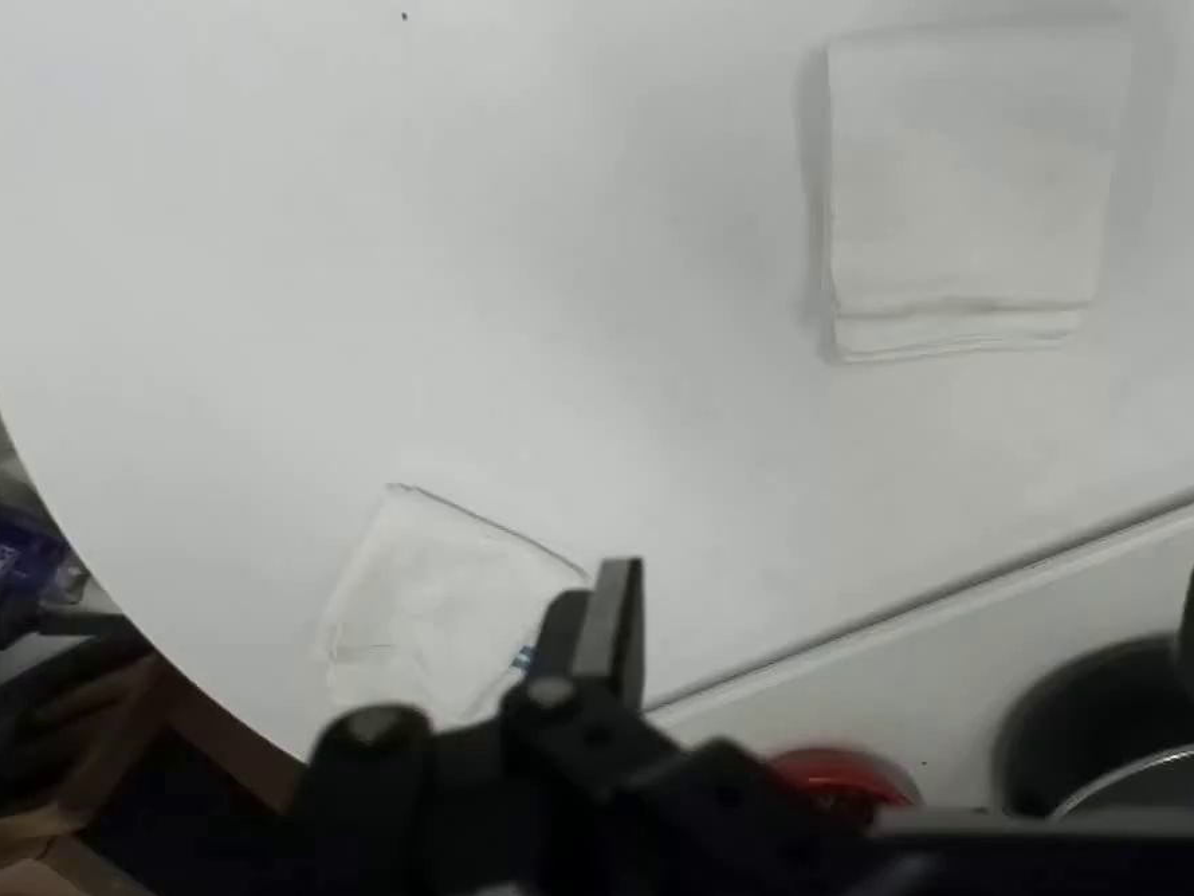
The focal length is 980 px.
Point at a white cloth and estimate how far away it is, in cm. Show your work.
Position in the image: (975, 109)
Opposite edges: (827, 195), (1109, 185)
Size in the image = sqrt((1109 - 827)**2 + (195 - 185)**2) = 282 px
Physical size ~ 15.0 cm
Depth = focal length * physical size / size in the image = 980 * 15.0 / 282 = 52.1 cm
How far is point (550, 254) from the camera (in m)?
0.560
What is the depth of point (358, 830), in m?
0.094
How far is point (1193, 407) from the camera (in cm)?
59.7
